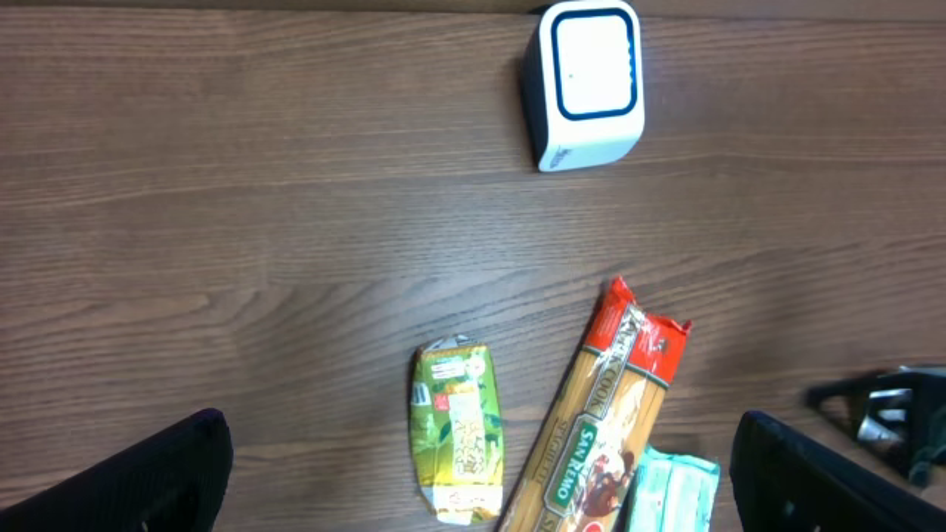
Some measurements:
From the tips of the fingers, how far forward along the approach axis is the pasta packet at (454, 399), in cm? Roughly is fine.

22 cm.

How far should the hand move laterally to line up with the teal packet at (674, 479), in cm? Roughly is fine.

Right: 17 cm.

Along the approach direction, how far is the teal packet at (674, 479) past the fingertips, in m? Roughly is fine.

0.21 m.

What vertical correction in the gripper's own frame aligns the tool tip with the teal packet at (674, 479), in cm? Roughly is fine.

Down: 26 cm.

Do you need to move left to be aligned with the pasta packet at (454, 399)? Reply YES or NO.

YES.

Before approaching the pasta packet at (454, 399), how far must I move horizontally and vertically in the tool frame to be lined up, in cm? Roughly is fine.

Left: 2 cm, down: 18 cm.

